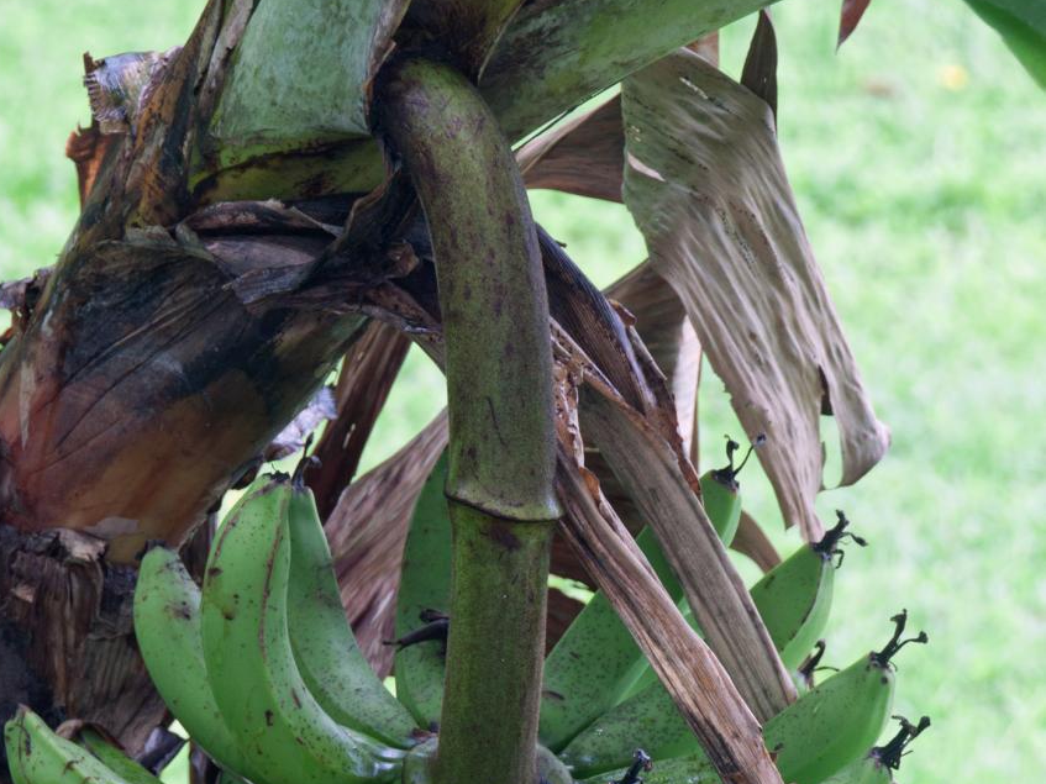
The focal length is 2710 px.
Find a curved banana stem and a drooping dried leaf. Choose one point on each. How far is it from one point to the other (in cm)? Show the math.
Curved banana stem: at (485, 440), depth ≈ 127.2 cm
Drooping dried leaf: at (745, 273), depth ≈ 157.2 cm
Difference in the image plane ≈ 20.1 cm
Depth difference = 157.2 - 127.2 = 30.0 cm
Distance = √(difference in the image plane² + depth difference²) = √(20.1² + 30.0²) = 36.1 cm
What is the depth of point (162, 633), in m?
1.445
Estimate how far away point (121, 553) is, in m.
1.466
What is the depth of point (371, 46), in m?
1.281
